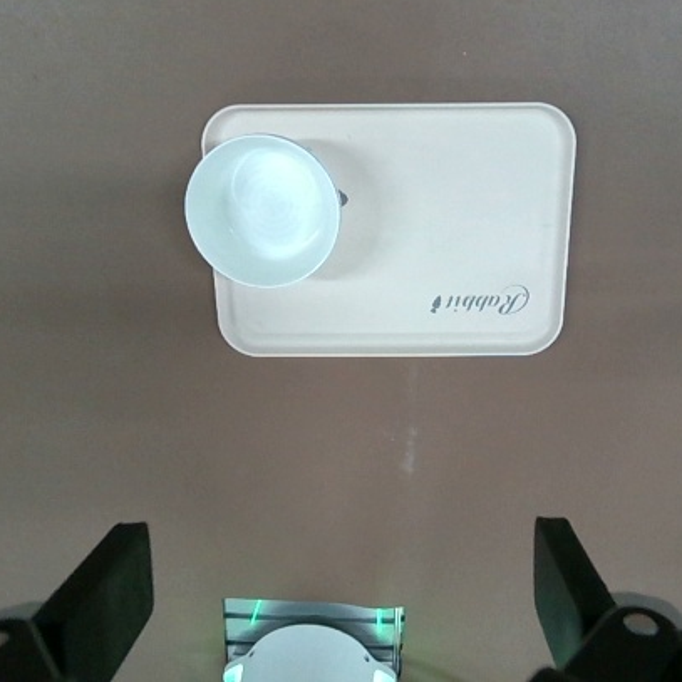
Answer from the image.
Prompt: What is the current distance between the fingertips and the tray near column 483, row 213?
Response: around 42.2cm

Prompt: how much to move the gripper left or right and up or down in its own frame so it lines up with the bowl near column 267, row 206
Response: left 9.0cm and up 9.5cm

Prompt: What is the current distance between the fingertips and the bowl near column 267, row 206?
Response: around 40.6cm

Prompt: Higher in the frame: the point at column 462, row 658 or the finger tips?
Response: the finger tips

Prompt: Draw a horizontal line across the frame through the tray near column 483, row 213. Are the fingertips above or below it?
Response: below

